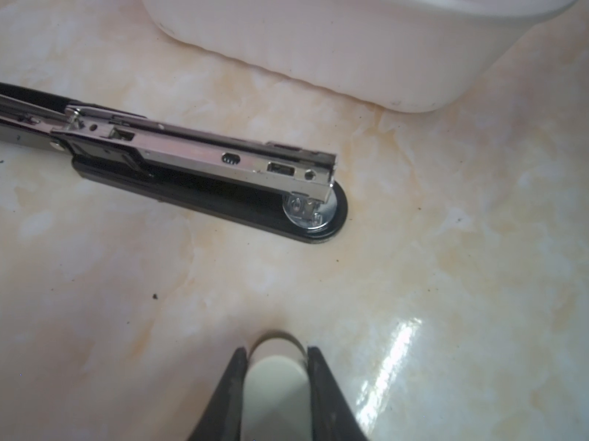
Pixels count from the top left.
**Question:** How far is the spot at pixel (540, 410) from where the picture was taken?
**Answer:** 4.7 inches

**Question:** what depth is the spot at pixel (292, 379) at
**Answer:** 3.1 inches

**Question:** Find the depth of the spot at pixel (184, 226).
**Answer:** 5.1 inches

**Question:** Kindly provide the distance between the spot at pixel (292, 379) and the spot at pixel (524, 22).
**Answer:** 5.9 inches

